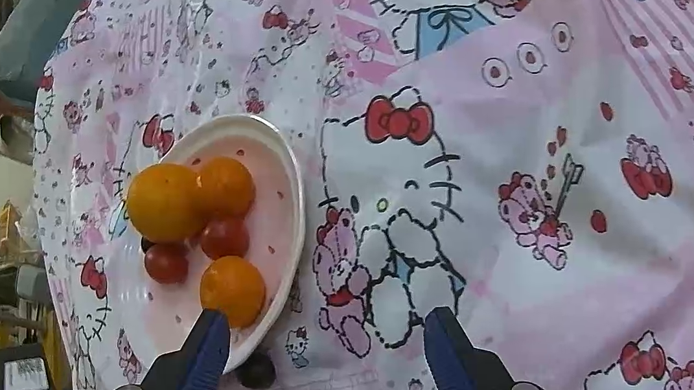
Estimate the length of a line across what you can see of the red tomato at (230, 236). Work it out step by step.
Real size ≈ 3.3 cm
Endpoints: (201, 240), (248, 235)
Apparent size = √((248 − 201)² + (240 − 235)²) = 47 px
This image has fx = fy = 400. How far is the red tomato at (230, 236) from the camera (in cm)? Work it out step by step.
Distance = focal length × real size ÷ apparent size = 400 × 3.3 ÷ 47 = 28.1 cm
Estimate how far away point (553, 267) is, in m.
0.158
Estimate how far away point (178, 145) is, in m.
0.320
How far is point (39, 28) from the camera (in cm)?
49.2
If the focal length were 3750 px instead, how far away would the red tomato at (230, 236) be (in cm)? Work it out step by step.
Distance = focal length × real size ÷ apparent size = 3750 × 3.3 ÷ 47 = 263.3 cm
